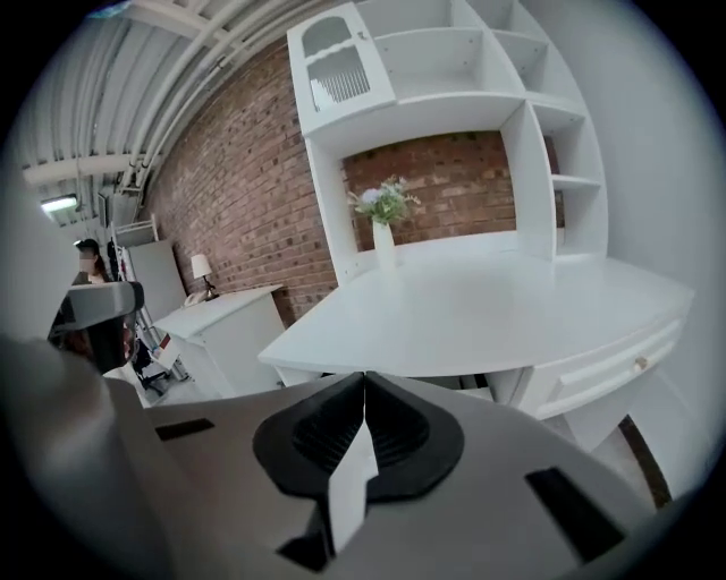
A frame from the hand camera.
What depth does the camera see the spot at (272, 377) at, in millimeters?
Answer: 849 millimeters
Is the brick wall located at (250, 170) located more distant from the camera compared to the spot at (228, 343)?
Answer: yes
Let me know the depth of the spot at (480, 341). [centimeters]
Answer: 19.3 centimeters
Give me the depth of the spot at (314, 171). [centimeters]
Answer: 47.1 centimeters
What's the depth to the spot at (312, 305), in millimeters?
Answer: 1042 millimeters
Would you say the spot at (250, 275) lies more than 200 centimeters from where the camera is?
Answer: no
